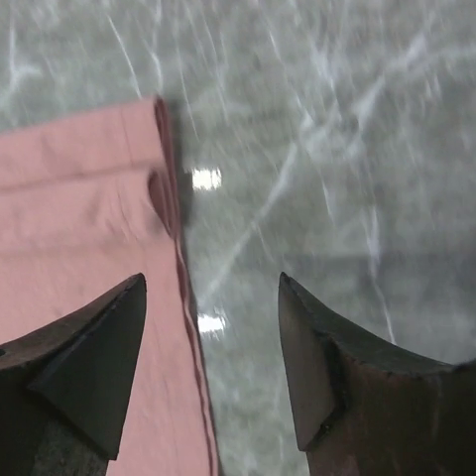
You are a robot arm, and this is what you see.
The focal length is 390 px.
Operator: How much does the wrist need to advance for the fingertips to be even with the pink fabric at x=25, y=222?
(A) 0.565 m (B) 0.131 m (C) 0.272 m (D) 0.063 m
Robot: D
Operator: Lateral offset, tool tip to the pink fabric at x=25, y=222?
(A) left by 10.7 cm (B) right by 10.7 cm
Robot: A
